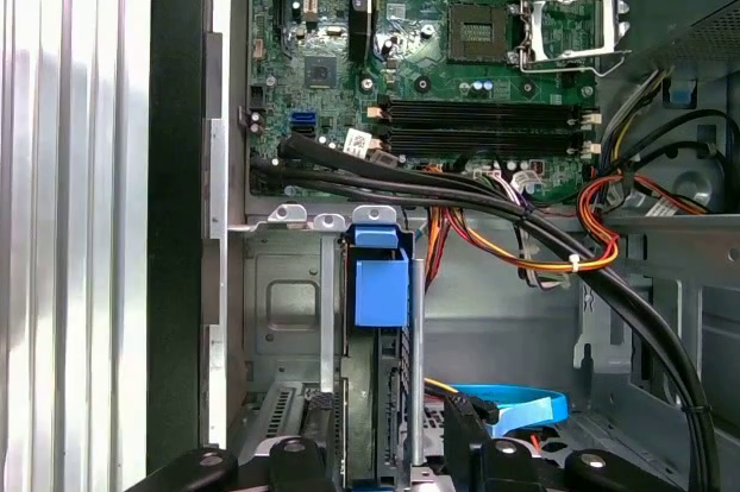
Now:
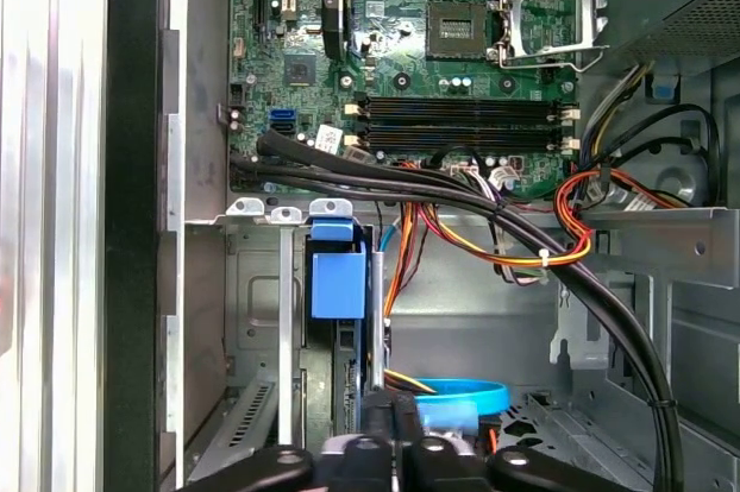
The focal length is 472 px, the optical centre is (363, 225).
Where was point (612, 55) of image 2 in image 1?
[633, 60]
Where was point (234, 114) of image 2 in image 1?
[255, 117]
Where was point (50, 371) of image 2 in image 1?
[64, 377]
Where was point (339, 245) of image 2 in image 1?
[382, 252]
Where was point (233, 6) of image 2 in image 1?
[252, 7]
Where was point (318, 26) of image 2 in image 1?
[339, 28]
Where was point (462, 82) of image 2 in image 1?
[483, 86]
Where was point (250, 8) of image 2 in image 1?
[270, 9]
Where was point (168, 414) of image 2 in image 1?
[210, 425]
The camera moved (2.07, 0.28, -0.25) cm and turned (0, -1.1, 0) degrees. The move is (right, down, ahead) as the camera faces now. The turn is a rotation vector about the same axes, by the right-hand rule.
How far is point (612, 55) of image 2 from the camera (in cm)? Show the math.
In image 1: (633, 60)
Lens distortion: small
With the camera's turn undone = (633, 60) rotated by (0, 1.1, 0) degrees = (645, 58)
Shift in x = 645 - 612 = 33 px
Pixels from centre = 645 - 363 = 282 px
Depth = (focal length × move right - pixels from centre × move ahead) / shift = (472 × 2.07 - 282 × (-0.25)) / 33 = (977.04 - (-70.5)) / 33 = 1047.54 / 33 = 31.7 cm
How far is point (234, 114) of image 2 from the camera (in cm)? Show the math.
In image 1: (255, 117)
Lens distortion: small
With the camera's turn undone = (255, 117) rotated by (0, 1.1, 0) degrees = (264, 117)
Shift in x = 264 - 234 = 30 px
Pixels from centre = 264 - 363 = -99 px
Depth = (focal length × move right - pixels from centre × move ahead) / shift = (472 × 2.07 - (-99) × (-0.25)) / 30 = (977.04 - 24.75) / 30 = 952.29 / 30 = 31.7 cm
